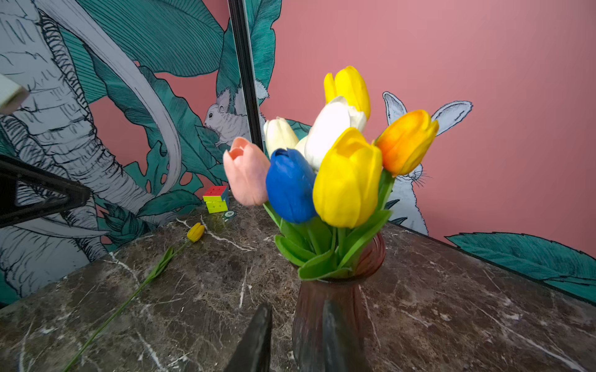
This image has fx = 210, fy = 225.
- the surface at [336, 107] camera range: 126 mm.
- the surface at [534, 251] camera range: 406 mm.
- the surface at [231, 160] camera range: 130 mm.
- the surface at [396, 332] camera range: 334 mm.
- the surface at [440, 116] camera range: 423 mm.
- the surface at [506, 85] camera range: 349 mm.
